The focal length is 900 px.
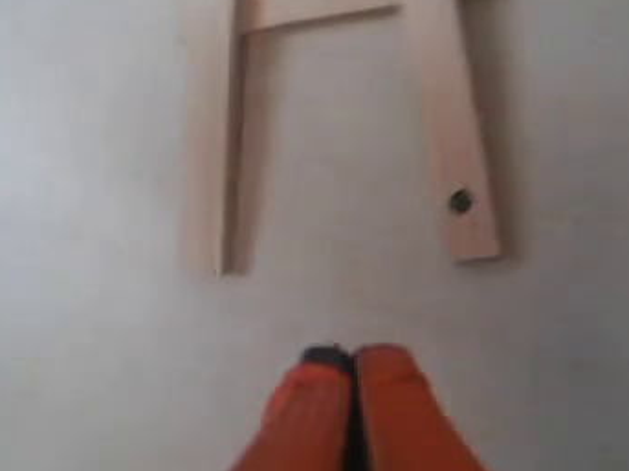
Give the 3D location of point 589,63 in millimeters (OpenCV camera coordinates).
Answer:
(81, -51, 260)

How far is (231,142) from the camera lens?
31.0 centimetres

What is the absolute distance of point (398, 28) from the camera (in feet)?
0.935

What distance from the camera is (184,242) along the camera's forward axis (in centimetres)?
31.7

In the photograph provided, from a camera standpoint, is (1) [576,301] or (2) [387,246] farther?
(2) [387,246]

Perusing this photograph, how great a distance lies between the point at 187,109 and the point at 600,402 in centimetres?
16.7

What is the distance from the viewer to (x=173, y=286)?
318mm

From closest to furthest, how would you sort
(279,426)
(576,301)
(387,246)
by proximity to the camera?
(279,426), (576,301), (387,246)

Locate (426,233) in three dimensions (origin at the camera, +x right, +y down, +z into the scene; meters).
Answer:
(0.035, -0.001, 0.280)

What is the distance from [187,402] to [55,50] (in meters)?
0.141

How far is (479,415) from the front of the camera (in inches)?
10.68

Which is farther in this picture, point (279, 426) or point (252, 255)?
point (252, 255)

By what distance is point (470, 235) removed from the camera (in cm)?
27.1

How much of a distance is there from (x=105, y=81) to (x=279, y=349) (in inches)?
4.69

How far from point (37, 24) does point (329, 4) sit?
125 millimetres

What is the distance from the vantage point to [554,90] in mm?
264

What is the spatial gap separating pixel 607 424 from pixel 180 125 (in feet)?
0.562

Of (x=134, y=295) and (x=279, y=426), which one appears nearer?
(x=279, y=426)

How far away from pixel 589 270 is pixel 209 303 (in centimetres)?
12.7

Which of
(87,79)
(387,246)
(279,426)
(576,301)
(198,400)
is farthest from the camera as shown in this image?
(87,79)

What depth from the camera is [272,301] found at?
0.990ft

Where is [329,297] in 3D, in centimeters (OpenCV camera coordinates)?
(0.5, 2.0, 29.3)

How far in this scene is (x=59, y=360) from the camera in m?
0.336
